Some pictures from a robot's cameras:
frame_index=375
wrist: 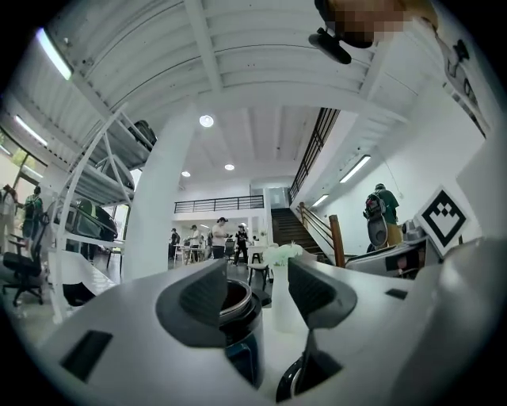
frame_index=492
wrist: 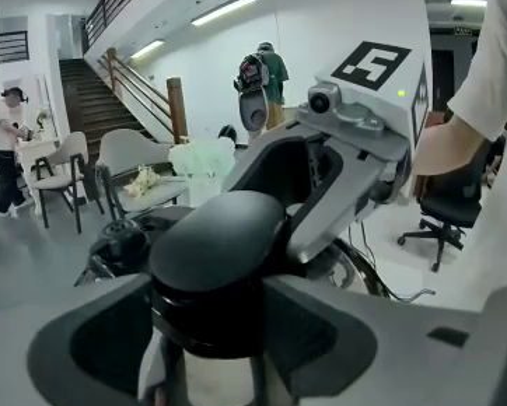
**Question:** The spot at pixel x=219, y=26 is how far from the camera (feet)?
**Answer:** Around 9.6 feet

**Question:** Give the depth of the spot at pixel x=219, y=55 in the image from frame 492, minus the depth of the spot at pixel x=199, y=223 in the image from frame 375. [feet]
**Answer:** -11.0 feet

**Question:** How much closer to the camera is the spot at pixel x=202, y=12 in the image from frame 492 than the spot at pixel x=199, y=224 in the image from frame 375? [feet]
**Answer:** 12.7 feet

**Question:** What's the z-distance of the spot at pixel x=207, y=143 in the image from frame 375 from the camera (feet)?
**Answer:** Around 17.3 feet

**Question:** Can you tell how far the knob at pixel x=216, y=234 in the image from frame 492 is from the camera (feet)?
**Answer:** Around 0.4 feet

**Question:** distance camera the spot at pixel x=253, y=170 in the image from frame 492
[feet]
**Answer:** Around 0.6 feet

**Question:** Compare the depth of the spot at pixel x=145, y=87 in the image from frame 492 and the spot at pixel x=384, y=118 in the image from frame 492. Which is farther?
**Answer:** The spot at pixel x=145, y=87 in the image from frame 492

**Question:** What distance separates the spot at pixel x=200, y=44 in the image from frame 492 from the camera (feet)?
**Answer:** Around 10.6 feet

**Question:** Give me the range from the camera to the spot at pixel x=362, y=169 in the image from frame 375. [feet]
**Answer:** Around 8.7 feet

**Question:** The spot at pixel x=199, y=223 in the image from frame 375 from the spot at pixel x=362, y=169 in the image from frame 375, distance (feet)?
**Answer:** Around 25.4 feet

